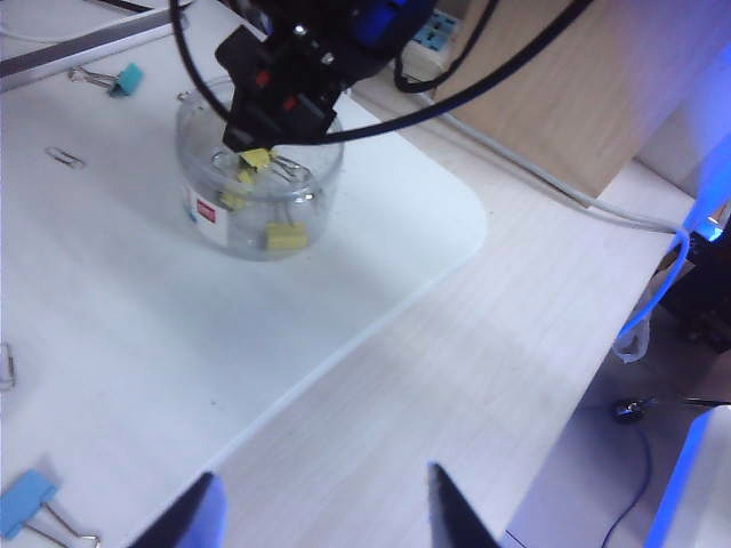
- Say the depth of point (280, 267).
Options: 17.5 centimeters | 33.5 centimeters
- 33.5 centimeters
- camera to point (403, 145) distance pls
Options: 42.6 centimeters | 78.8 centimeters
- 42.6 centimeters
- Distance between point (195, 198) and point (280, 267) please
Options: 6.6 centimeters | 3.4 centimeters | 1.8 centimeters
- 6.6 centimeters
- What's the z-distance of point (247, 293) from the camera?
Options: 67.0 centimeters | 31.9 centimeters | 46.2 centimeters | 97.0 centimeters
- 31.9 centimeters
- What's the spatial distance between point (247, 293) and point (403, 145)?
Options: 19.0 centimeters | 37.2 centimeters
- 19.0 centimeters
